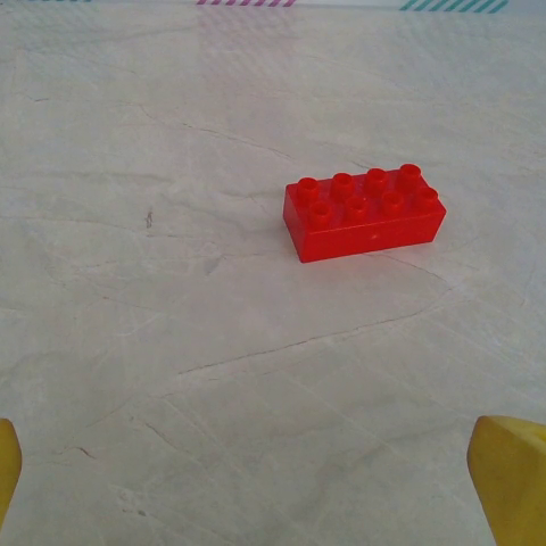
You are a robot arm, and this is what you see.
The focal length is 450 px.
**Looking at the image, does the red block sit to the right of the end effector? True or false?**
True.

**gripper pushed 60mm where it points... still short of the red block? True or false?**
True.

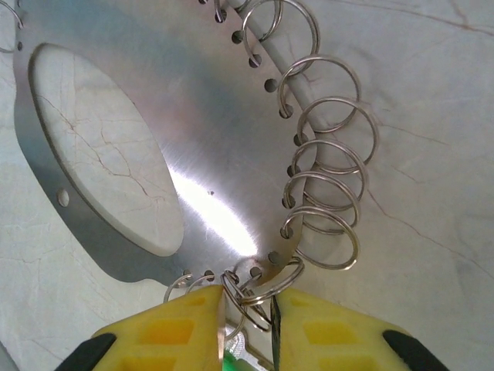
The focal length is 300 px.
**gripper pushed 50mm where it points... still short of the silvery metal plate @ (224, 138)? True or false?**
False.

